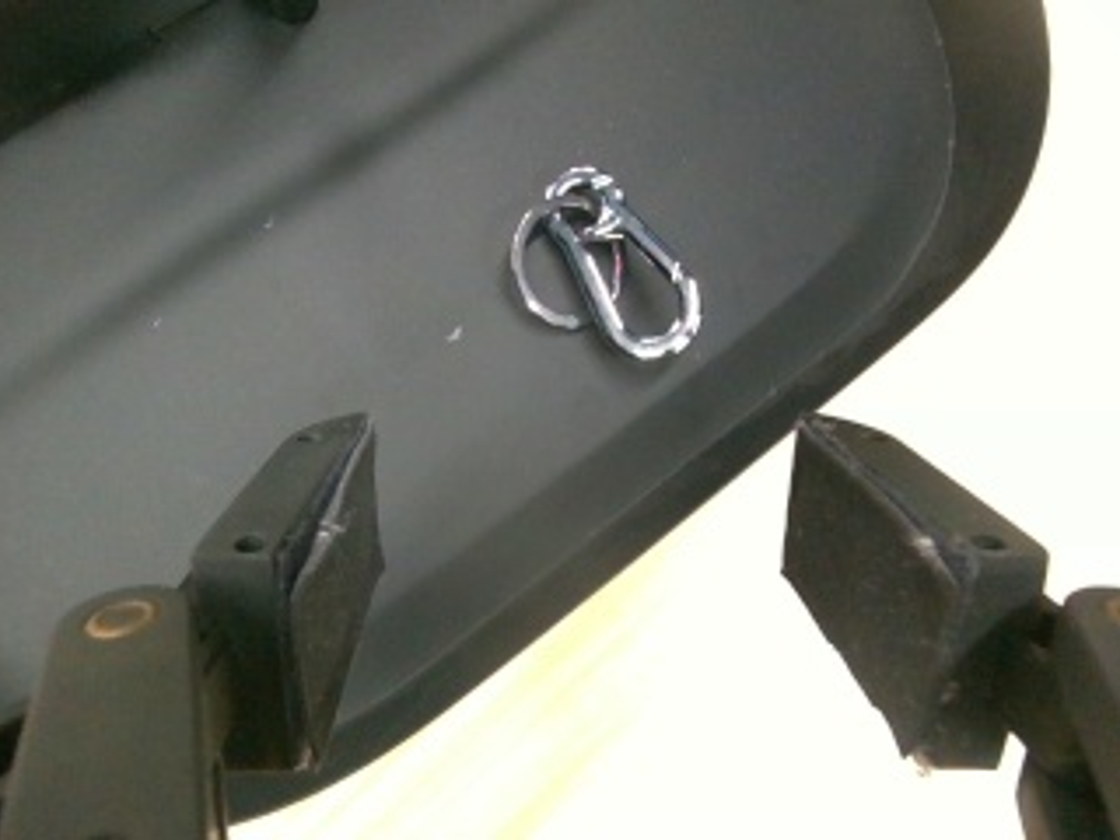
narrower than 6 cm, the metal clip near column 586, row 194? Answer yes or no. yes
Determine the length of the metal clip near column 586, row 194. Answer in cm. around 4.9 cm
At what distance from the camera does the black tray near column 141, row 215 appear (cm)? around 16.5 cm
